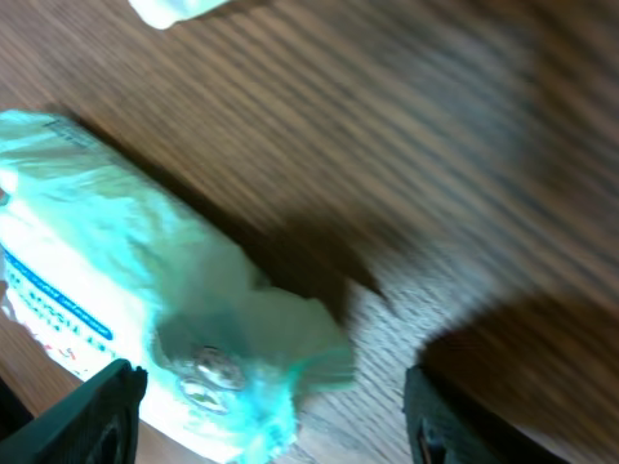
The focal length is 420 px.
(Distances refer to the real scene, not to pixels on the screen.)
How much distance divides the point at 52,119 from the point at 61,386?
15.5cm

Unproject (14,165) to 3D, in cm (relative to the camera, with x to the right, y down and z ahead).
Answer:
(-7.5, -1.7, 10.1)

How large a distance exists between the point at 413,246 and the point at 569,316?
0.03 metres

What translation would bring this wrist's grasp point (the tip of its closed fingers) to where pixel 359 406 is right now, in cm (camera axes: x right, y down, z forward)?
(1.9, 1.2, 1.7)

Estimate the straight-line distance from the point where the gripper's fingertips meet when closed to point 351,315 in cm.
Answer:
2.3

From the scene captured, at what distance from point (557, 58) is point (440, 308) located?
5.0cm

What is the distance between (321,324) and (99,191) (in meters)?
0.06

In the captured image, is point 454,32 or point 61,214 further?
point 61,214

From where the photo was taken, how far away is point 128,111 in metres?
0.11

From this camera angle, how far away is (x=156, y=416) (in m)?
0.11

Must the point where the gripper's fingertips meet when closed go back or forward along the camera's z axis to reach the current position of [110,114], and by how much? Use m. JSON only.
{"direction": "forward", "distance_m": 0.024}

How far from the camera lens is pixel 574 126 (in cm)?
6.8

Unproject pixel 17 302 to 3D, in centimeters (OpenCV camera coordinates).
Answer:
(-8.6, 2.1, 11.7)

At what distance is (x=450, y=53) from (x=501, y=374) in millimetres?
64

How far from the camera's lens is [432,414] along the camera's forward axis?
0.08m

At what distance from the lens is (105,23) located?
10.7 cm

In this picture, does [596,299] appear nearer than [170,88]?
Yes

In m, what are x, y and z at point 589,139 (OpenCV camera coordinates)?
(0.044, -0.014, 0.068)

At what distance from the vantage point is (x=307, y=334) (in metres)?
0.09

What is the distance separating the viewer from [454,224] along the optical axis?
0.271 feet

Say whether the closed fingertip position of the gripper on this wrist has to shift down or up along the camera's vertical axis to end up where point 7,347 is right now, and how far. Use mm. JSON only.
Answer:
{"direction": "down", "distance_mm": 32}

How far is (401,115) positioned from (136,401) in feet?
0.27

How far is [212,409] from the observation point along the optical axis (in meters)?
0.10

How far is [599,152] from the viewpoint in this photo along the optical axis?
6.8 cm

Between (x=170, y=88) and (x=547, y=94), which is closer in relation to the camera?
(x=547, y=94)
